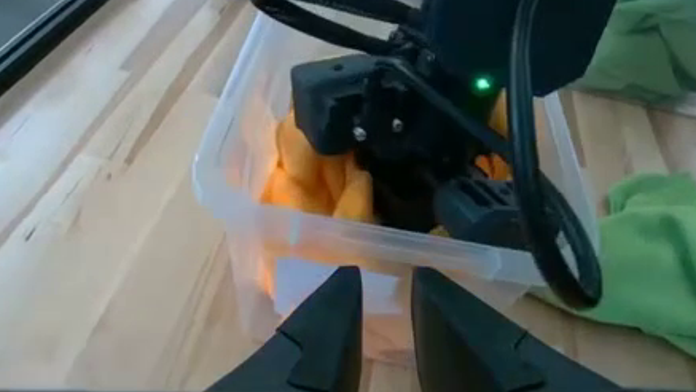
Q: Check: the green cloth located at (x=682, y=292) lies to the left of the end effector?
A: no
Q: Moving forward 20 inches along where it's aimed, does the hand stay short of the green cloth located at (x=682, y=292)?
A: no
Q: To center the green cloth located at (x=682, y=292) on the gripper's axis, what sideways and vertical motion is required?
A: right 9.1 inches, then down 5.1 inches
